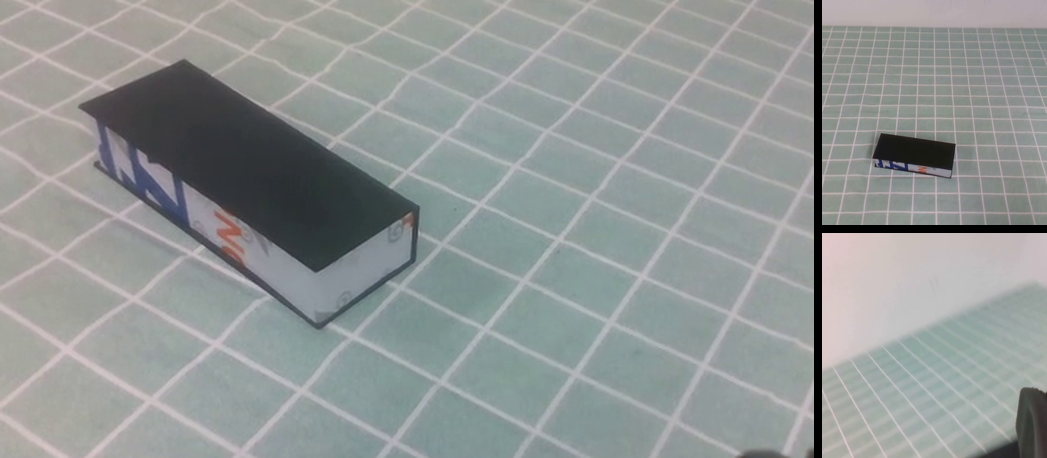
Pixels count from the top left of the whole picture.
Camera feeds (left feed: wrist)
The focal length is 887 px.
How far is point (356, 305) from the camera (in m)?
0.43
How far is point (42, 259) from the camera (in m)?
0.43
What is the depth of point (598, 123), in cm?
55.3
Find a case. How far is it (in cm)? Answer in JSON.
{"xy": [253, 201], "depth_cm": 41.8}
